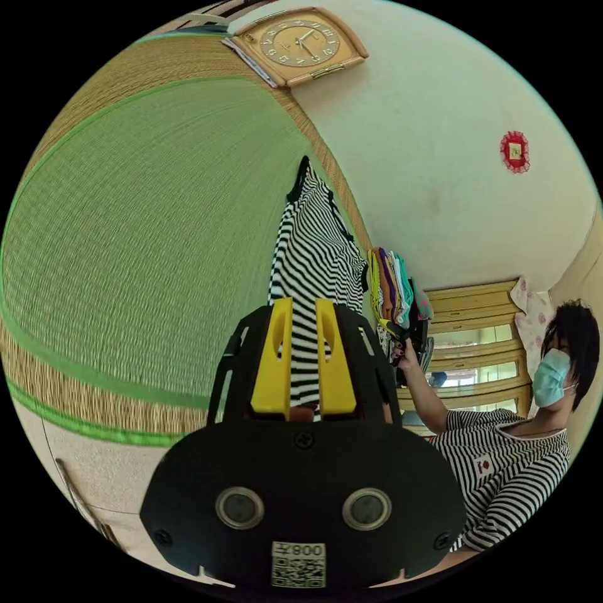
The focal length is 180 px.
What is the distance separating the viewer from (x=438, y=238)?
3.599 feet

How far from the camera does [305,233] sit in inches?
16.58

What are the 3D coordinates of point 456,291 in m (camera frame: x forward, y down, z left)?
(1.608, -0.182, -1.798)

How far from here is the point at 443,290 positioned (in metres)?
1.715

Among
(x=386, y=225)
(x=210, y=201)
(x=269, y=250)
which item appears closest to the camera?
(x=210, y=201)

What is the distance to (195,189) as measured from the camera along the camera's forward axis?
7.39 inches

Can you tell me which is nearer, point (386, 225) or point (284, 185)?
point (284, 185)

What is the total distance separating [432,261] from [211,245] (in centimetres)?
180.7

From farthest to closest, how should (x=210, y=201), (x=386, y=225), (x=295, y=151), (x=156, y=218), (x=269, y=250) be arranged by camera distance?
1. (x=386, y=225)
2. (x=295, y=151)
3. (x=269, y=250)
4. (x=210, y=201)
5. (x=156, y=218)

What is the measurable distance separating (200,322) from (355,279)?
0.657 m

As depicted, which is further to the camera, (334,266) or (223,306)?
(334,266)

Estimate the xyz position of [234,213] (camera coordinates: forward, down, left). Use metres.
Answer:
(0.251, -0.153, 0.113)

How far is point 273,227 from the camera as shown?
0.331 meters

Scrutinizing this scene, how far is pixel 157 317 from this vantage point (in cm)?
14.6

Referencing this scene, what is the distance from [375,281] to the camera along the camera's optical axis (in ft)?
3.617

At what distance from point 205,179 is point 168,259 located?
0.143m

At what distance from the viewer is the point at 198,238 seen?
7.72 inches

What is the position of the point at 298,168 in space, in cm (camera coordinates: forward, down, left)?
(42.3, -40.8, 1.7)

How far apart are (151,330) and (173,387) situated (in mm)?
65

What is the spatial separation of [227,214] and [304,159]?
1.342 feet

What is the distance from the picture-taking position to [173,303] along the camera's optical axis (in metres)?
0.164

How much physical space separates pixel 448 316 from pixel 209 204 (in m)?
2.251

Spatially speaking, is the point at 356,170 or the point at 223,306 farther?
the point at 356,170
